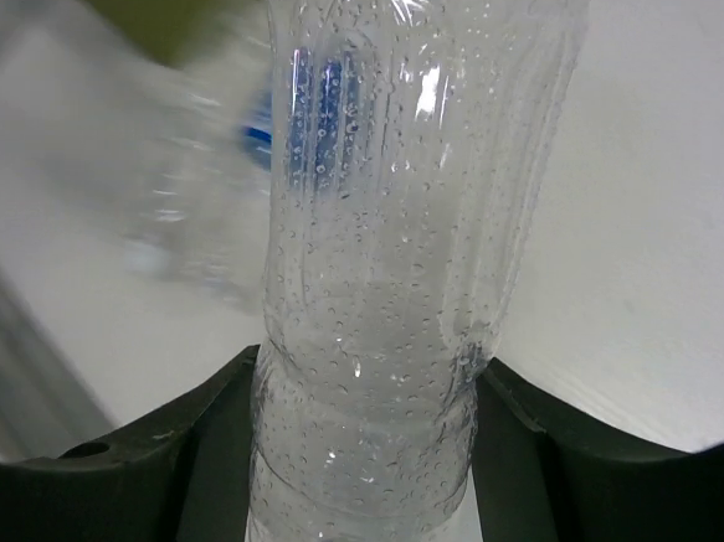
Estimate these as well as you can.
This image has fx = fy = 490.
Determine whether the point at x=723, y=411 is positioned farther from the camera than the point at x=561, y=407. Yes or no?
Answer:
Yes.
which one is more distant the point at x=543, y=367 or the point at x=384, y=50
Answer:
The point at x=543, y=367.
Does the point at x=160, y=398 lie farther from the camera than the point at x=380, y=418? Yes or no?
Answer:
Yes.
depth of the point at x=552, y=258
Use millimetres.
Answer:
Approx. 281 millimeters.
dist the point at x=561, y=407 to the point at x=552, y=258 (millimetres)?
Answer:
Approx. 204 millimeters.
